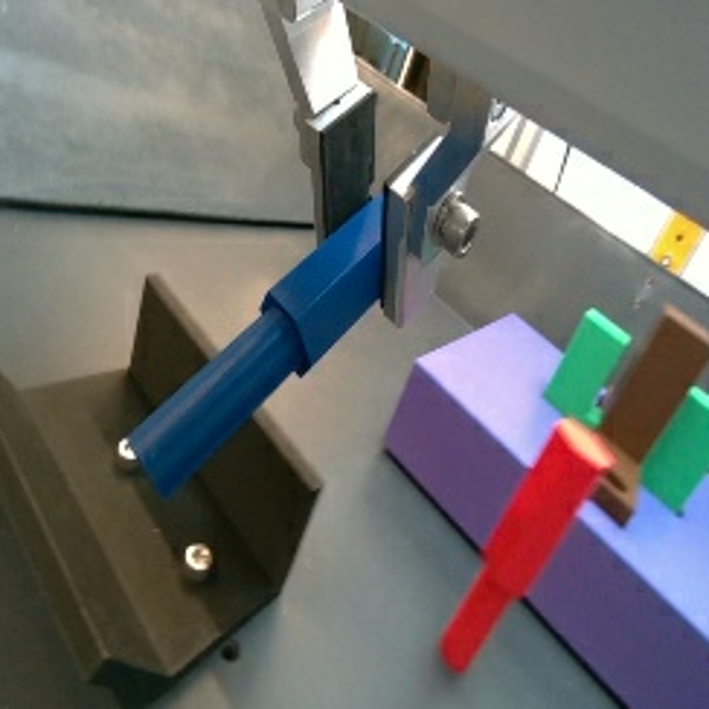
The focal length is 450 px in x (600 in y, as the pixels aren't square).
From the viewpoint of this photo, the spot at pixel column 350, row 617 is 200 millimeters away.
From the viewpoint of this photo, the spot at pixel column 425, row 515 is 274 millimeters away.
The segment joining the spot at pixel column 350, row 617 and the spot at pixel column 361, row 422 has a length of 123 millimeters.
In the depth comparison of the spot at pixel column 617, row 321 and the spot at pixel column 361, row 422, the closer one is the spot at pixel column 361, row 422.
The segment joining the spot at pixel column 158, row 108 and the spot at pixel column 425, row 515 has a length of 338 millimeters.
